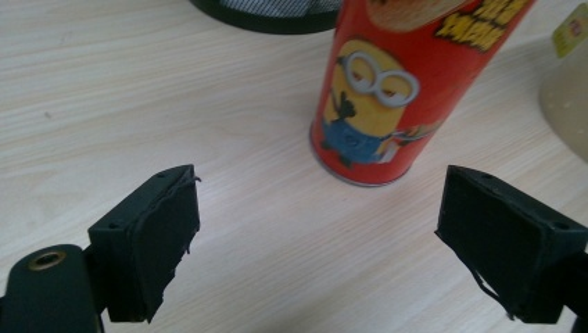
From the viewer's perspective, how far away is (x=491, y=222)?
6.6 cm

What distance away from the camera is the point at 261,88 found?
0.22m

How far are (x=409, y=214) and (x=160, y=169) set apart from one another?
147 mm

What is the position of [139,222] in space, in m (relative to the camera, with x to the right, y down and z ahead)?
(-0.032, 0.012, 0.062)

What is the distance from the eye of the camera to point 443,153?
204 mm

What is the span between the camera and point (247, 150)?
0.19 m

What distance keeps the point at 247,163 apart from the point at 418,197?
0.347 feet

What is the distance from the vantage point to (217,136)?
0.19 m

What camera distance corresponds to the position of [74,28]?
0.23 meters

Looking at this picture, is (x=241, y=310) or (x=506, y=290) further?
(x=241, y=310)

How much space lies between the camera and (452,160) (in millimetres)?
202

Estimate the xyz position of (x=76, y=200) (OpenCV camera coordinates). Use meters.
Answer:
(-0.114, 0.018, 0.157)

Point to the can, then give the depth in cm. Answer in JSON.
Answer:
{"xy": [387, 89], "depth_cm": 12.8}

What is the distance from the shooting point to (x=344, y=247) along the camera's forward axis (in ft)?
0.53

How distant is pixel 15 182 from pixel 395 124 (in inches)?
7.81

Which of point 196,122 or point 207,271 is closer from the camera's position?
point 207,271

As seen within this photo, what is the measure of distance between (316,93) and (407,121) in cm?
9.8
